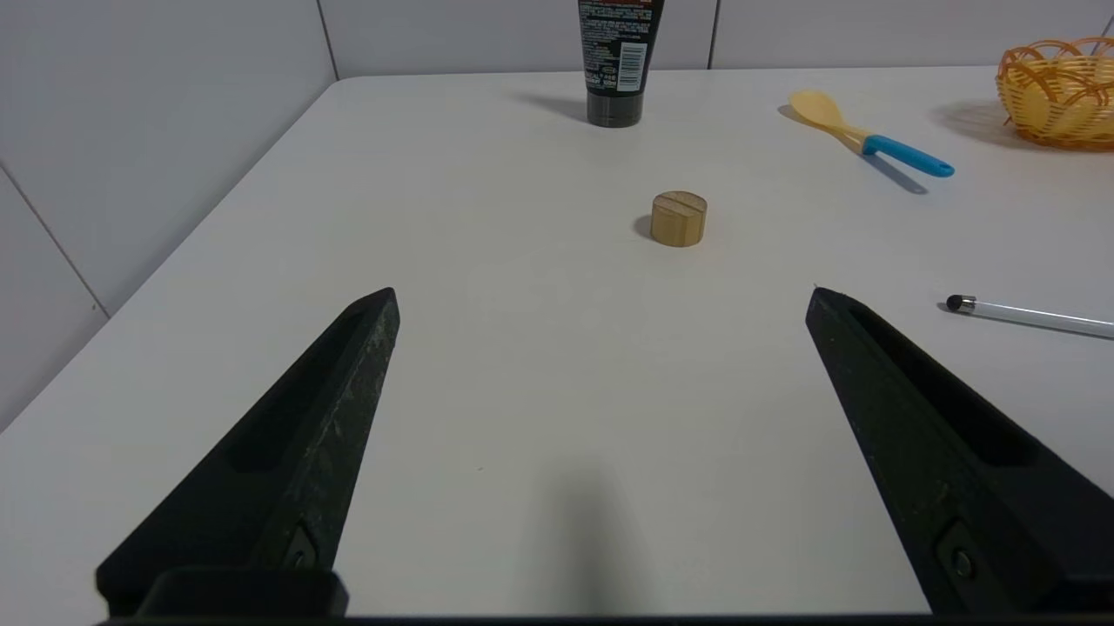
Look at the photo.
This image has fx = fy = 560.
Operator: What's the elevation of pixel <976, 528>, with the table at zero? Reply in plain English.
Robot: It's 116 millimetres up.
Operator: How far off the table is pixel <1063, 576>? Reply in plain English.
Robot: Its height is 123 millimetres.
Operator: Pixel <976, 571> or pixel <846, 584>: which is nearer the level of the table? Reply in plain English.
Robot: It's pixel <846, 584>.
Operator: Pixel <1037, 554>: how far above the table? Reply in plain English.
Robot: Its height is 123 millimetres.
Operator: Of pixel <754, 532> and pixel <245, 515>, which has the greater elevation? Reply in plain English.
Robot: It's pixel <245, 515>.
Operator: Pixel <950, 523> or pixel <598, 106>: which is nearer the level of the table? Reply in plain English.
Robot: It's pixel <598, 106>.
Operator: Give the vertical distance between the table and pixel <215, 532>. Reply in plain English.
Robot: It's 127 millimetres up.
